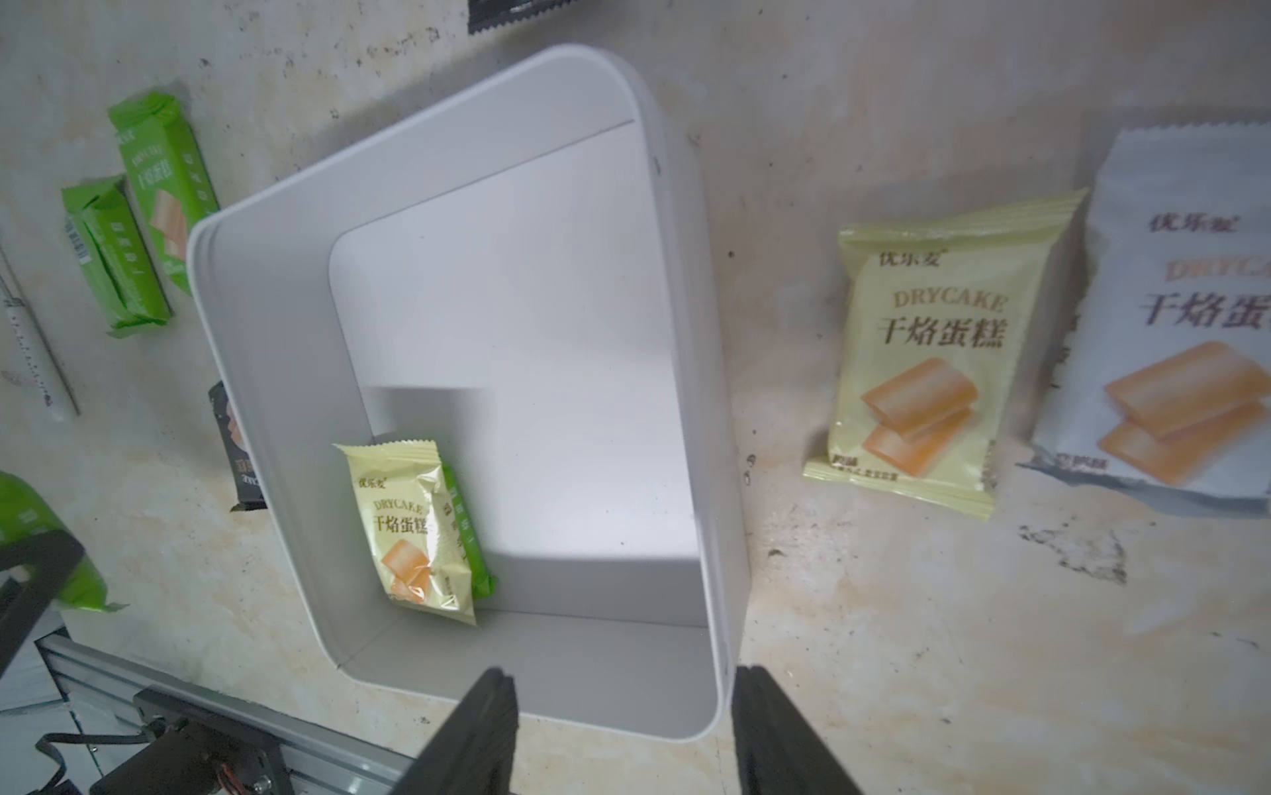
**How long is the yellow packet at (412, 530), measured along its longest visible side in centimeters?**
7.8

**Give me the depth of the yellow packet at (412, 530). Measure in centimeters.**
19.4

